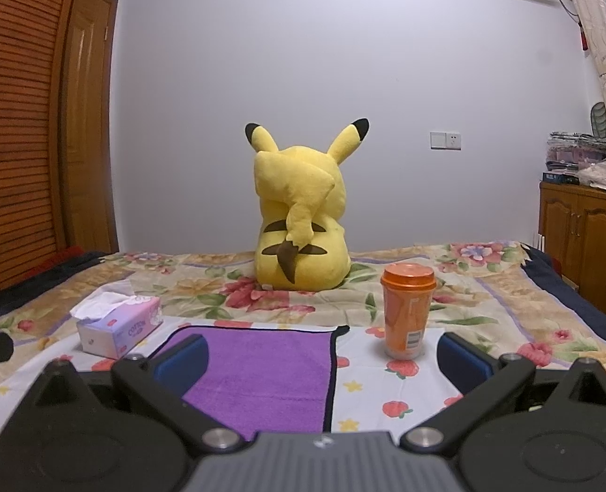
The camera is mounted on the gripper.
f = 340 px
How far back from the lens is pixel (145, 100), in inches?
70.9 in

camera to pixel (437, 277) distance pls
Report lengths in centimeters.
86.4 cm

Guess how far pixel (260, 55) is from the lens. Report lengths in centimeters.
167.4 cm

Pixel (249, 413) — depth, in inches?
14.6 in

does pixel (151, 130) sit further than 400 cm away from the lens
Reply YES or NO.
NO

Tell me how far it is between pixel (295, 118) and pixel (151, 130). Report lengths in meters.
0.863 m

